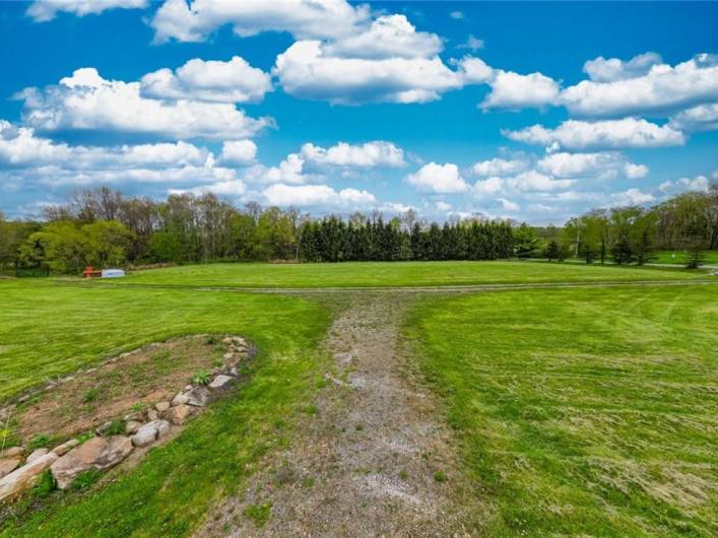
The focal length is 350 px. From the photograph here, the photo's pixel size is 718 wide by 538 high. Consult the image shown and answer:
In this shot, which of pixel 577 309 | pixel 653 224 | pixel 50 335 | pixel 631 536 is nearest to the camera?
pixel 631 536

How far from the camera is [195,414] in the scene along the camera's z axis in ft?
24.4

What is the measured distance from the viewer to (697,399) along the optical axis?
781cm

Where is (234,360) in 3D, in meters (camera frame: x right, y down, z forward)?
(-3.77, 2.78, 10.51)

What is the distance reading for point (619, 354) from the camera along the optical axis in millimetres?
10874

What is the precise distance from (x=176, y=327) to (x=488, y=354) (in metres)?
12.4

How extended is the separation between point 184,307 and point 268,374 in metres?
13.0

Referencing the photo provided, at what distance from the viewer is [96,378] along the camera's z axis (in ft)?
30.5

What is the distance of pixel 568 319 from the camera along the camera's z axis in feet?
51.5

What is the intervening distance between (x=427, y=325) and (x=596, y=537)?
1074 cm

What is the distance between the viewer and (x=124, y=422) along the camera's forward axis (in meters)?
6.91

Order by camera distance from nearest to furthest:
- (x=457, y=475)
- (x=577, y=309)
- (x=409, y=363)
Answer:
(x=457, y=475)
(x=409, y=363)
(x=577, y=309)

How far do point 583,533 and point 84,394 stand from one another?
10212 mm

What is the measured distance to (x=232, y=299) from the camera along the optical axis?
2217cm

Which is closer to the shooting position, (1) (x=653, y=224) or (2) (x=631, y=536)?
(2) (x=631, y=536)

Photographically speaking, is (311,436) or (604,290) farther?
(604,290)

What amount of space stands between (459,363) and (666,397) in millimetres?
4660

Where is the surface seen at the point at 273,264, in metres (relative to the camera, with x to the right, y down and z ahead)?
(-16.79, -0.84, 68.56)

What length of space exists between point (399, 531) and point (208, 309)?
17.3 meters

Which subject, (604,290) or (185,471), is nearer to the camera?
(185,471)

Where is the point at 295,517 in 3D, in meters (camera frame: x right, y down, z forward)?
(-0.86, 3.35, 4.69)

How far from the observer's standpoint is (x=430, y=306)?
1933 cm

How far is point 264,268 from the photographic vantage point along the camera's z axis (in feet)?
176
